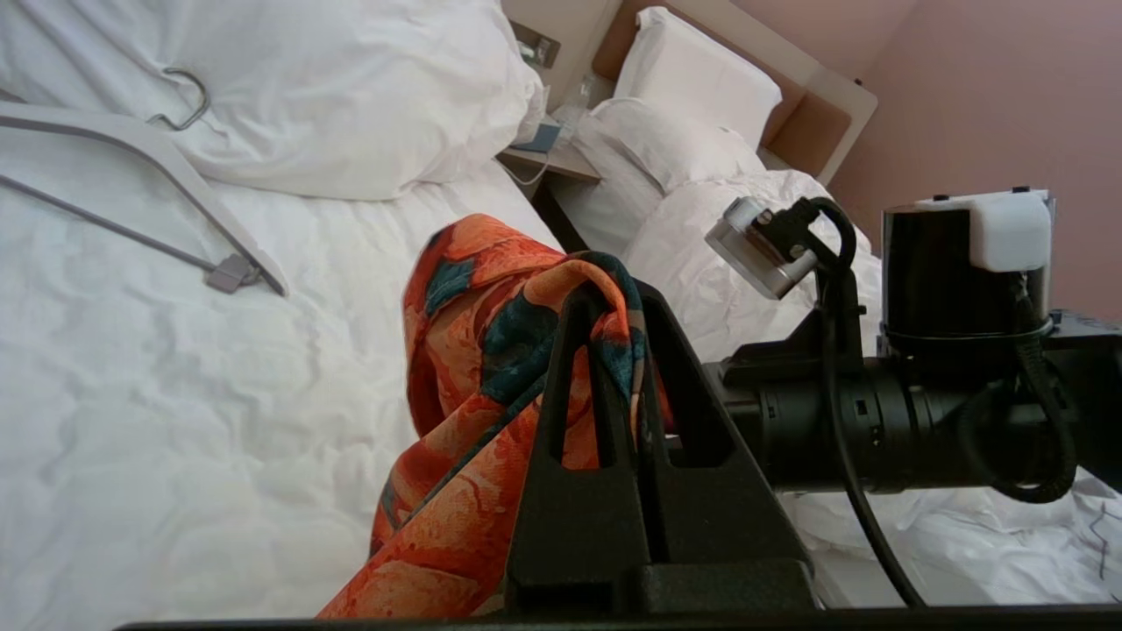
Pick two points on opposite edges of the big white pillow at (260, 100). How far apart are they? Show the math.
Physical size: about 82.5 cm
Opposite edges: (19, 100), (545, 100)
Size in pixels = 545 - 19 = 526 px
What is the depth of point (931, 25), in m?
2.480
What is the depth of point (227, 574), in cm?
41.2
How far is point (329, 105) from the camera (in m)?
0.786
